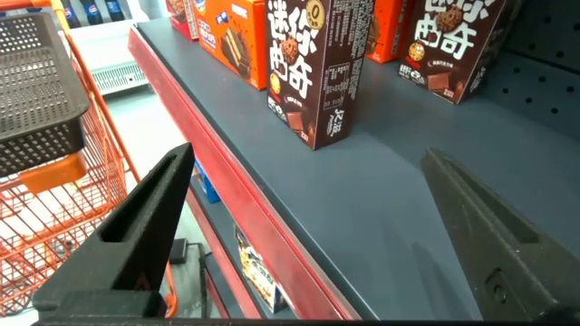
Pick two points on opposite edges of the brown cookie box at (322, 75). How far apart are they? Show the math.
Real size ≈ 10.1 cm
Edge pixels: (267, 75), (360, 75)
Apparent size = 360 − 267 = 93 px
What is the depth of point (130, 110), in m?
1.68
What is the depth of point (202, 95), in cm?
37.2
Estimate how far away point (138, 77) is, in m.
1.71
